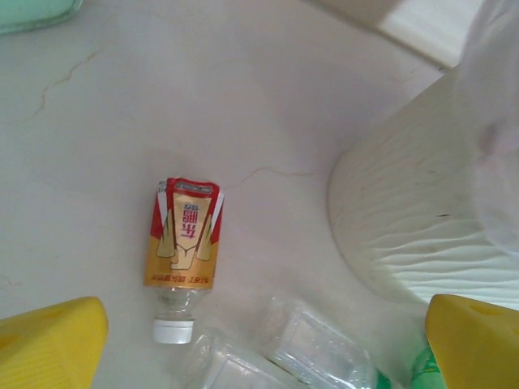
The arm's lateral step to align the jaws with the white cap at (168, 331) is 2.9in left.
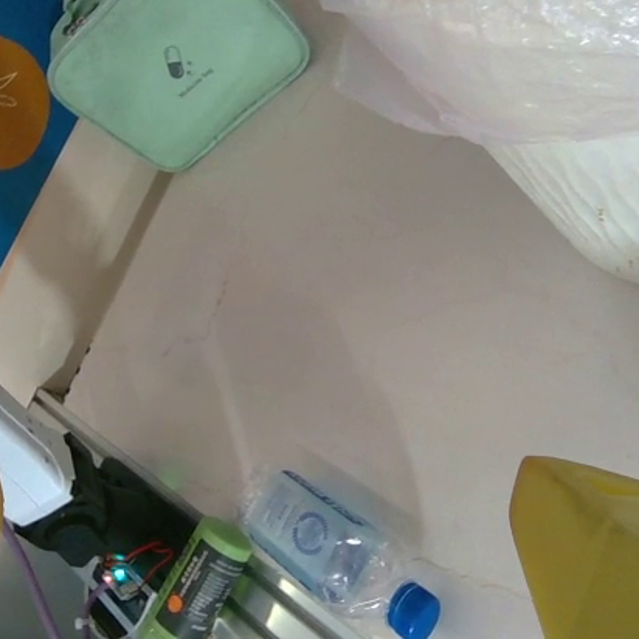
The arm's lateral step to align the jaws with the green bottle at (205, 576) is 1.5in left.
